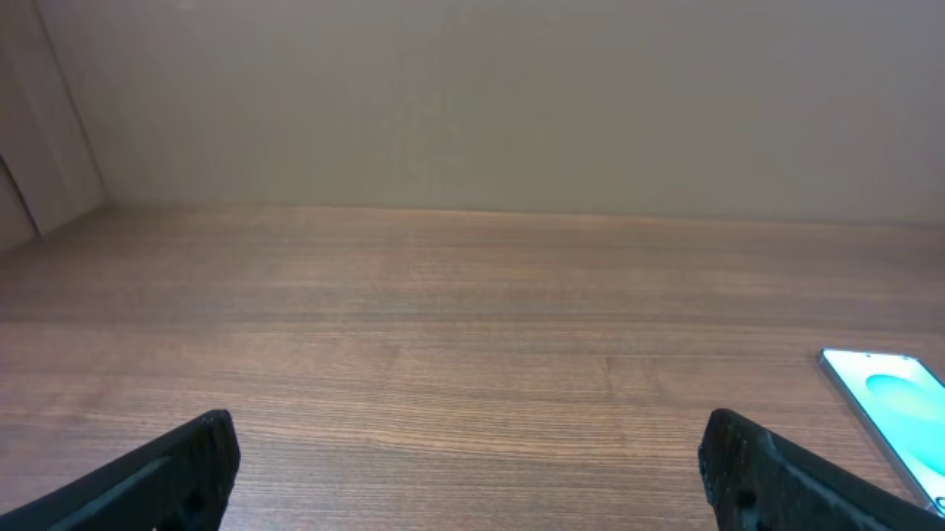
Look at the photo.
Is the fingertip distance to the phone at (894, 391) shorter than 70 centimeters? Answer in JSON. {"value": true}
